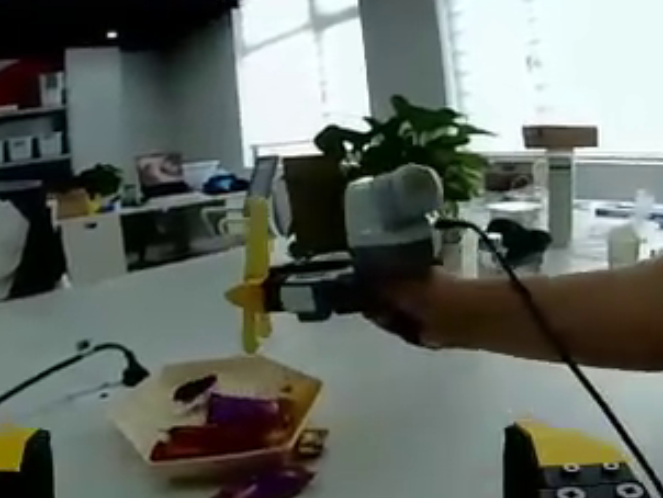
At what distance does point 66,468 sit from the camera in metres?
0.34

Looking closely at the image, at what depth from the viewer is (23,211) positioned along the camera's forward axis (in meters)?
0.97

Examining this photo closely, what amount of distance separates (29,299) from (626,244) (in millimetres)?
1226

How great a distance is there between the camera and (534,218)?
43.21 inches

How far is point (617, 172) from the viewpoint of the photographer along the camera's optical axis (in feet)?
6.38

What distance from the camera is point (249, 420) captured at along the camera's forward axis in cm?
38.2

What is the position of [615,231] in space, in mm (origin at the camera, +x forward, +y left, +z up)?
(754, -541, 27)

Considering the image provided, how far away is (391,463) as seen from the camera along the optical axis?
36.3cm

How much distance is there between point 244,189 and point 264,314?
123.39 inches

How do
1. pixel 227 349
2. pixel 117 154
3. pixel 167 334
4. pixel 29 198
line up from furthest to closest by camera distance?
pixel 117 154 > pixel 29 198 > pixel 167 334 > pixel 227 349

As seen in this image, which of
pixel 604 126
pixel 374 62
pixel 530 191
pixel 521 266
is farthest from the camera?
pixel 374 62

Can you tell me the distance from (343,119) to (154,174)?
1431mm

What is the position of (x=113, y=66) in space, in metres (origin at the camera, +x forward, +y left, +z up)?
(4.443, 2.405, 2.039)

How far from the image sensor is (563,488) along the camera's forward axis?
0.260ft

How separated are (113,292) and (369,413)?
69.9cm

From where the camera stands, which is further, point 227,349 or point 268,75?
point 268,75

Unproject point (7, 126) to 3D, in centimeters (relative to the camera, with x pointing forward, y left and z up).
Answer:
(378.4, 332.0, 126.1)

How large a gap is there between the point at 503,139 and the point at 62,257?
7.253 feet

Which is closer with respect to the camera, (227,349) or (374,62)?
(227,349)

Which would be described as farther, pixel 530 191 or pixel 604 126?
pixel 604 126

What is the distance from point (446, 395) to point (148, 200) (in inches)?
117.14

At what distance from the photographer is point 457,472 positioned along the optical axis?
340 millimetres

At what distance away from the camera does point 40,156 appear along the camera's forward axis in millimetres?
3912
